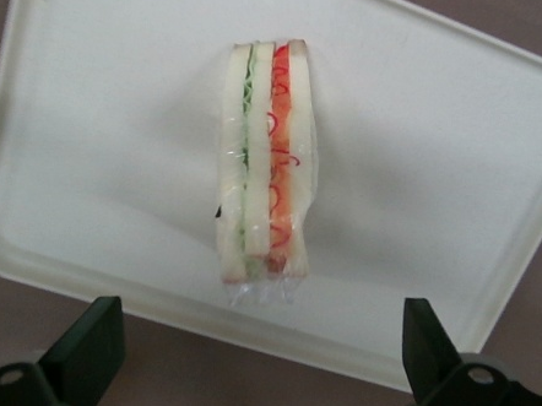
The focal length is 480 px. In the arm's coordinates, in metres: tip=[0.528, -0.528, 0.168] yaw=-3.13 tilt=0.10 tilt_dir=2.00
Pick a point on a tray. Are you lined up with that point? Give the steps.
Tray: pixel (459, 136)
Spot straight below the gripper: (271, 221)
Gap right in the picture ≈ 0.125 m
Gap up in the picture ≈ 0.021 m
Picture right, in the arm's axes = (cos(yaw), sin(yaw)) = (cos(-3.13), sin(-3.13)) = (-1.000, -0.012)
Picture up, in the arm's axes = (-sin(yaw), cos(yaw)) = (0.012, -1.000)
Move = gap right × picture right + gap up × picture up = 0.125 × (-1.000, -0.012) + 0.021 × (0.012, -1.000) = (-0.125, -0.023) m
New position = tip + move = (0.528, -0.528) + (-0.125, -0.023) = (0.403, -0.551) m
Length of the move = √((-0.125)² + (-0.023)²) = 0.127 m
Lined up (within 0.02 m)? 0.127 ≥ 0.02, so no
